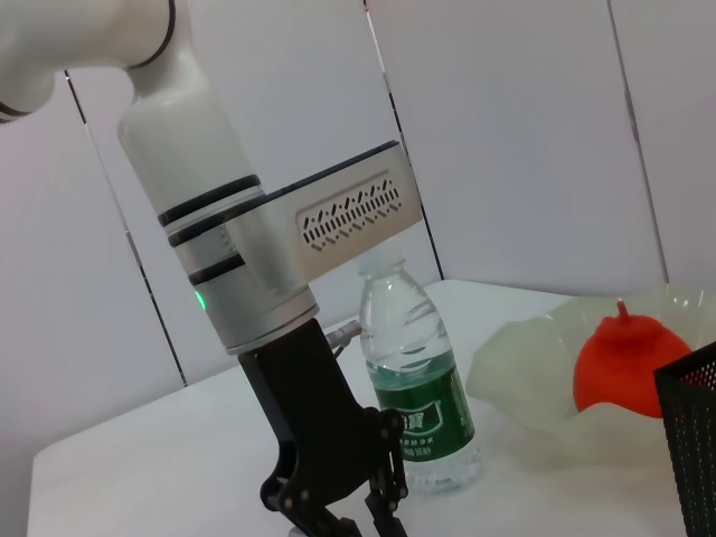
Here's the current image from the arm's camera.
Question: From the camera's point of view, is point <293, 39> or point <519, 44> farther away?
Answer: point <293, 39>

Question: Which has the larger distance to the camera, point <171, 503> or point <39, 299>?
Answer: point <39, 299>

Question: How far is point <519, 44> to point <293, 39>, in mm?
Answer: 324 millimeters

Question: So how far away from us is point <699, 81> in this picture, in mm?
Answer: 558 millimeters

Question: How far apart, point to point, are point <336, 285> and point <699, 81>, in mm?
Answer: 542 millimeters

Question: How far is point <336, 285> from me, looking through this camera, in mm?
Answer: 962 millimeters

